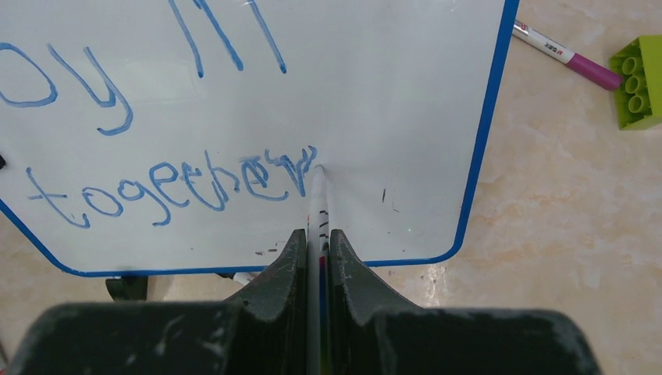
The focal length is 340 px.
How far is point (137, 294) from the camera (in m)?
0.261
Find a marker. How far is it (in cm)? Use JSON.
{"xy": [575, 62], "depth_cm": 27.2}
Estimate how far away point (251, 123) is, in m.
0.164
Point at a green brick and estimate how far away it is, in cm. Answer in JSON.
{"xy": [635, 62], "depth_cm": 25.5}
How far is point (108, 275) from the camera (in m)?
0.250
